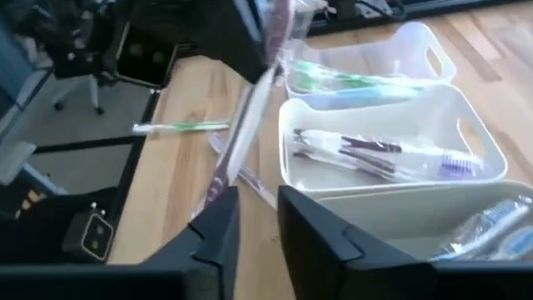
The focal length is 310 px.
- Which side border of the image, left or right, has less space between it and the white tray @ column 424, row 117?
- right
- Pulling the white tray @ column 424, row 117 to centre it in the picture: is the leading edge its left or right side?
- left
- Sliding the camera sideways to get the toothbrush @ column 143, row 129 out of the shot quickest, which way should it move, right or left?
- right
